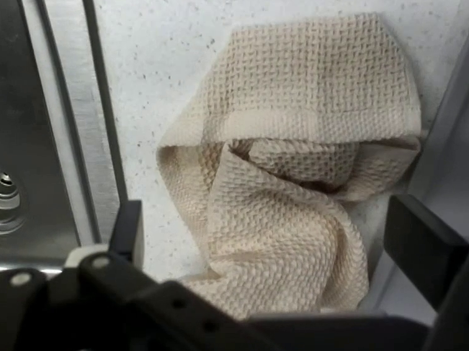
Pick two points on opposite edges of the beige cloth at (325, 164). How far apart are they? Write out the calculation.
Real span ≈ 16.4 cm
Edges: (164, 179), (414, 156)
Span in pixels = √((414 - 164)² + (179 - 156)²) = 251 px
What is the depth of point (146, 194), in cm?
35.0
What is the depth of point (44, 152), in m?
0.505
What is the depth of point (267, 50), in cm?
26.2
